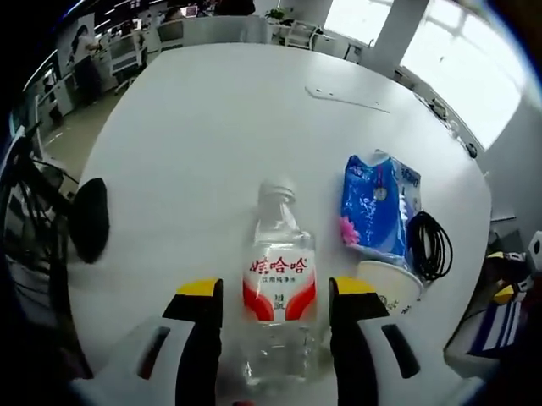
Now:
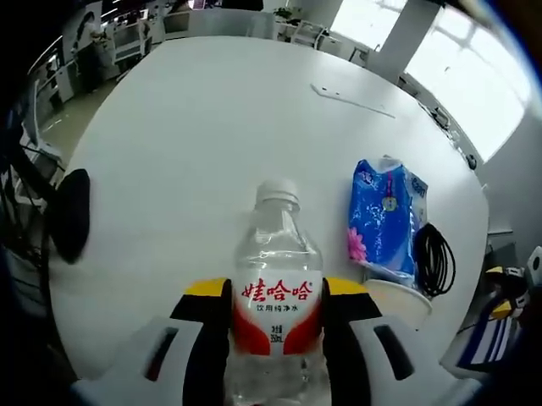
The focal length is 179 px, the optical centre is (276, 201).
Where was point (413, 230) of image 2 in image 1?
[406, 217]
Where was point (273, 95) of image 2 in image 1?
[270, 99]
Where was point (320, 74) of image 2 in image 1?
[314, 75]
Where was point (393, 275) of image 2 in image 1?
[383, 256]
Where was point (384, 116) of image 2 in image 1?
[379, 112]
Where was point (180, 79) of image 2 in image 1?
[182, 89]
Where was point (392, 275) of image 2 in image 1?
[382, 256]
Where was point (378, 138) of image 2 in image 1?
[371, 133]
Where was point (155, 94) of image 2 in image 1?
[159, 104]
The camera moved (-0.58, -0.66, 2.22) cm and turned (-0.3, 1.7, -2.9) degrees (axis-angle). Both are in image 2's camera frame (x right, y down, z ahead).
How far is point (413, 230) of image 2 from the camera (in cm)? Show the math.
In image 1: (406, 217)
Lens distortion: too large to triangulate
Estimated depth ≈ 18.1 cm
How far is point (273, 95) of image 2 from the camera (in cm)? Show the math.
In image 1: (270, 99)
Lens distortion: too large to triangulate
Estimated depth ≈ 26.6 cm
